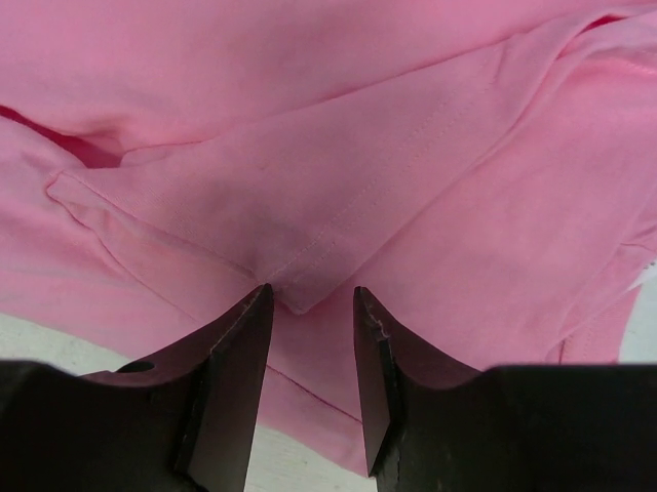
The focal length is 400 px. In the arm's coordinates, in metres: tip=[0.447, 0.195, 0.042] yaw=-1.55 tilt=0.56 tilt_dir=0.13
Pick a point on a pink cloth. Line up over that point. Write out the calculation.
Pink cloth: at (448, 156)
Going straight down, the gripper lands at: (314, 285)
Error right in the image ≈ 0.047 m
Error up in the image ≈ 0.051 m
Image right, in the arm's axes = (cos(yaw), sin(yaw)) = (cos(-1.55), sin(-1.55)) = (0.021, -1.000)
Image up, in the arm's axes = (-sin(yaw), cos(yaw)) = (1.000, 0.021)
Move = error right × image right + error up × image up = 0.047 × (0.021, -1.000) + 0.051 × (1.000, 0.021) = (0.052, -0.046) m
New position = tip + move = (0.447, 0.195) + (0.052, -0.046) = (0.499, 0.149) m
Length of the move = √(0.052² + (-0.046)²) = 0.069 m
Lined up already (within 0.02 m)? 0.069 ≥ 0.02, so no
